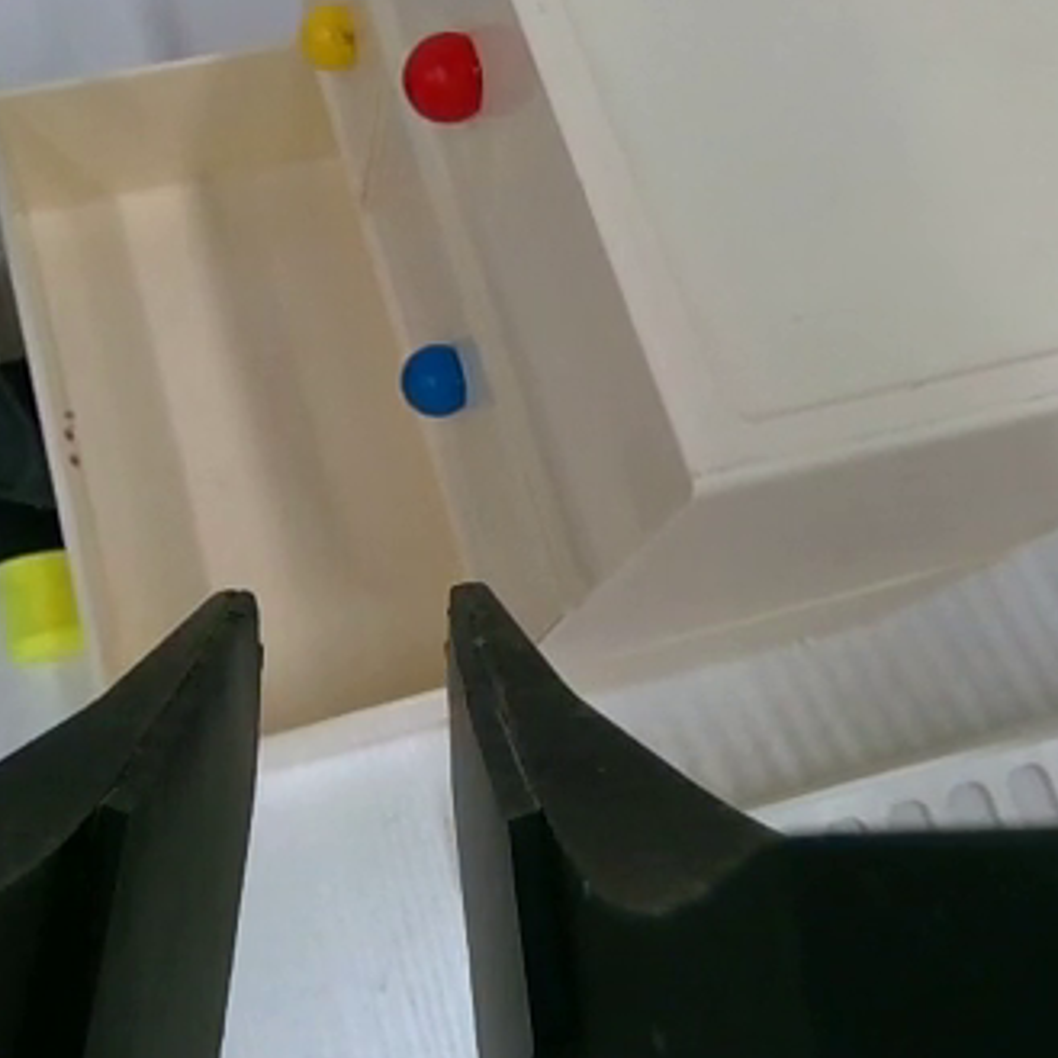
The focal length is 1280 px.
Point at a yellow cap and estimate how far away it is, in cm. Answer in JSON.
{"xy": [40, 602], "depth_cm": 40.2}
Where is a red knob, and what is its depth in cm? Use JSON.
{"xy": [445, 82], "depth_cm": 26.5}
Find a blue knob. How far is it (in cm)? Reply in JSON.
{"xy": [432, 381], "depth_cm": 32.7}
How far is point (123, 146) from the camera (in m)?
0.45
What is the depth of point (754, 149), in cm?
22.3
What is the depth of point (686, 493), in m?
0.20
